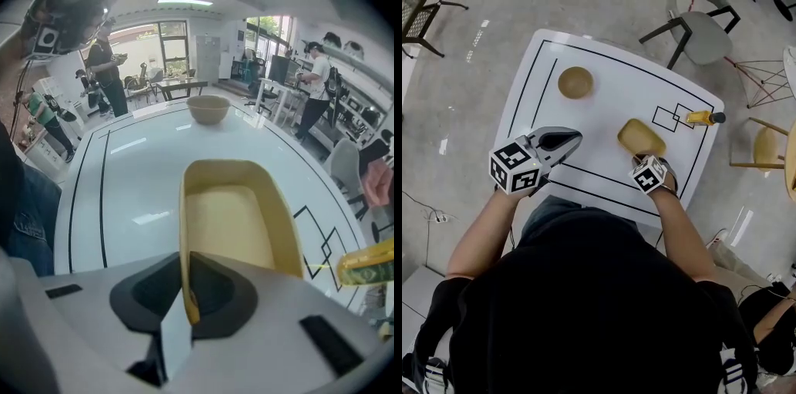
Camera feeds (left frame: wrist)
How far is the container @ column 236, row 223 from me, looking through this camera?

That's 153 millimetres.

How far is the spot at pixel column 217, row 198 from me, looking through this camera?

That's 163 millimetres.

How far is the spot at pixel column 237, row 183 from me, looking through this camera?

That's 171 millimetres.

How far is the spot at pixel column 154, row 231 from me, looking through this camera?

That's 143 millimetres.

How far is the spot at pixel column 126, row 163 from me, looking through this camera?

That's 202 millimetres.

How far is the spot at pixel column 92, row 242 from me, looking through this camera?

That's 127 millimetres.

